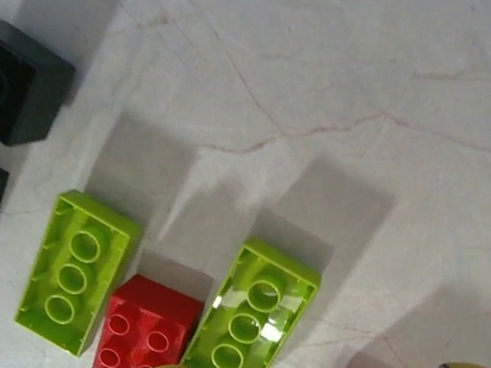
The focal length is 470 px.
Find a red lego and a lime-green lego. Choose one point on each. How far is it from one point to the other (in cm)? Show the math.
Red lego: pixel (150, 324), depth ≈ 17.5 cm
Lime-green lego: pixel (89, 241), depth ≈ 18.3 cm
Offset in the image plane ≈ 4.1 cm
Depth offset = 18.3 - 17.5 = 0.8 cm
Distance = √(offset in the image plane² + depth offset²) = √(4.1² + 0.8²) = 4.2 cm
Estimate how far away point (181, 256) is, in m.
0.19
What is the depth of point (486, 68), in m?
0.15
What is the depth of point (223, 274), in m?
0.19
